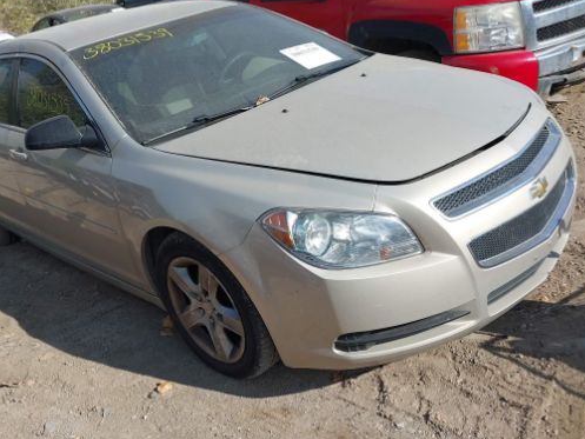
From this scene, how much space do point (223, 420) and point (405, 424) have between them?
806 millimetres

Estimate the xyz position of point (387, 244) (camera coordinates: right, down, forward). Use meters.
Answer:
(0.37, 0.09, 2.70)

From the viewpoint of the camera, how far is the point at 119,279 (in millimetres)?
3854

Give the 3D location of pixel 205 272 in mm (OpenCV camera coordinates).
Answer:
(-396, 240, 3158)

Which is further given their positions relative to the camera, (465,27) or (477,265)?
(465,27)

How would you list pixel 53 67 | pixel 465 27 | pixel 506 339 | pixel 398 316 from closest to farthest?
pixel 398 316
pixel 506 339
pixel 53 67
pixel 465 27

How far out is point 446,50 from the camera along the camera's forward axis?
5.12 metres

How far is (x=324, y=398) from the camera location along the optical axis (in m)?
3.16

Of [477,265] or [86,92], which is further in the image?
[86,92]

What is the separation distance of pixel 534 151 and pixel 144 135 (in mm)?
1845

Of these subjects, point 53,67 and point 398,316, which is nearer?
point 398,316

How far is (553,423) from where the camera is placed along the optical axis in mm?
2781

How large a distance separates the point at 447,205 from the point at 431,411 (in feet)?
2.91

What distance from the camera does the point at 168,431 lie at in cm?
313

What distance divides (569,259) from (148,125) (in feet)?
7.80

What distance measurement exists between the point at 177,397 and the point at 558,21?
3.84 meters

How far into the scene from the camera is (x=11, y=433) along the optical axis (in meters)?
3.30

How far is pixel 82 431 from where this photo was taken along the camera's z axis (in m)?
3.24

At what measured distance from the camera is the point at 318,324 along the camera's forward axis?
2.80m

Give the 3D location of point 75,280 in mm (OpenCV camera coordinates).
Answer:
(-1493, 423, 4761)

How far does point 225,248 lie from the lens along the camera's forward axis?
9.55ft

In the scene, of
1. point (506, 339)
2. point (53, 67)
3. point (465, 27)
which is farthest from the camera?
point (465, 27)

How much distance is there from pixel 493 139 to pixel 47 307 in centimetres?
298
